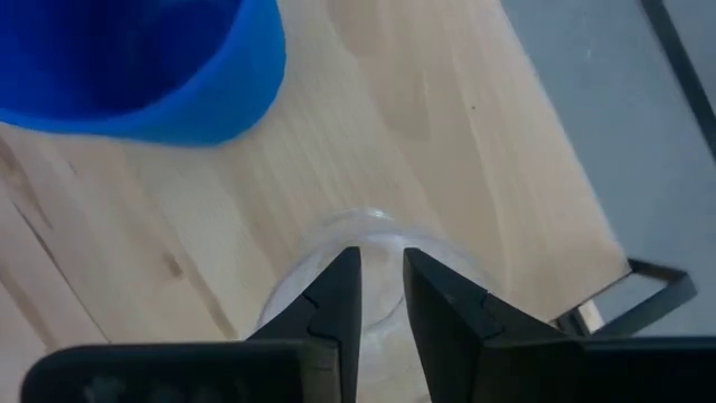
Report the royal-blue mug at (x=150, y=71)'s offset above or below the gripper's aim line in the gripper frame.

It's 53 millimetres up in the gripper's frame.

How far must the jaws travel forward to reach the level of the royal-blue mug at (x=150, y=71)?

84 millimetres more.

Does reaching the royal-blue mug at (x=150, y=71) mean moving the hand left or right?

Left.

